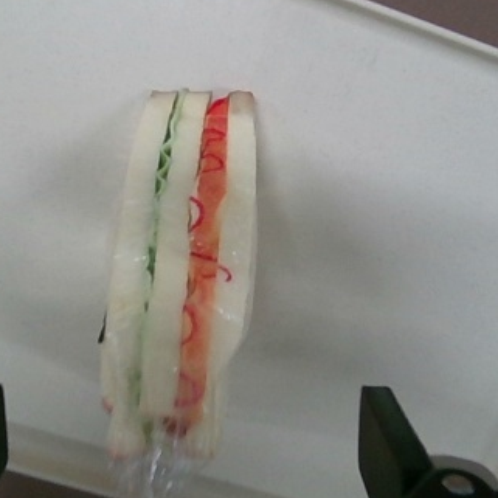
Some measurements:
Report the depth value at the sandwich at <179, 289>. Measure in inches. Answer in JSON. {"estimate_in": 8.1}
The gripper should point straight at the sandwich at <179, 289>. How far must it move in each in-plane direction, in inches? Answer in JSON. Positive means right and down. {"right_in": -0.2, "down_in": -0.6}
